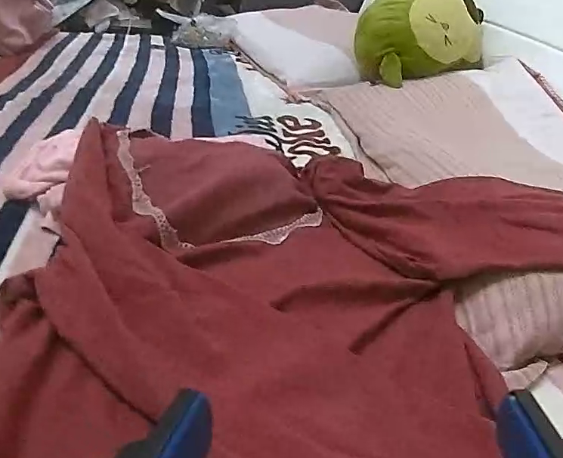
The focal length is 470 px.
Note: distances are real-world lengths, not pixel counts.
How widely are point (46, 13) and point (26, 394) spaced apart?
1.02 metres

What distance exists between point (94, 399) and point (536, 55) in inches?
37.52

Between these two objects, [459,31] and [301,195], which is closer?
[301,195]

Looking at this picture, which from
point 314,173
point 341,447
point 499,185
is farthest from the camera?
point 314,173

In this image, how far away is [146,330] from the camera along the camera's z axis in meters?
0.28

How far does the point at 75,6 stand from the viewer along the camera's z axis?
1541mm

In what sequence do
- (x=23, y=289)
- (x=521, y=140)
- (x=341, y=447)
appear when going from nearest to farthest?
(x=341, y=447)
(x=23, y=289)
(x=521, y=140)

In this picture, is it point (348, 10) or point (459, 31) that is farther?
point (348, 10)

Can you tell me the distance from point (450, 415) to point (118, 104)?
2.157 feet

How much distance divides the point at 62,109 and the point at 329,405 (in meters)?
0.61

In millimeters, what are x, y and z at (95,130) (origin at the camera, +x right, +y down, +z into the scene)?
(-171, -91, 393)

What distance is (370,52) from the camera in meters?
0.78

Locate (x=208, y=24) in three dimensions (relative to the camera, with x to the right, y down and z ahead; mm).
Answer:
(-216, -564, 1187)

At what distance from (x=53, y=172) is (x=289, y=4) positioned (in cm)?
128.8

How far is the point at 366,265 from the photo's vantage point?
1.319 ft

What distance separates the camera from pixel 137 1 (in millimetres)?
1748

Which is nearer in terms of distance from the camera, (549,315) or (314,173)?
(549,315)

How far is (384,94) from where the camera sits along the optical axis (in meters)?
0.74

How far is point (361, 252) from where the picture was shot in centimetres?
42.3

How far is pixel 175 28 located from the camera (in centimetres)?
131.4

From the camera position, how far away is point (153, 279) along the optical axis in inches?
11.88

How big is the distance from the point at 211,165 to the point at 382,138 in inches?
10.90

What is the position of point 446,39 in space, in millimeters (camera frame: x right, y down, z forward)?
(293, -361, 775)
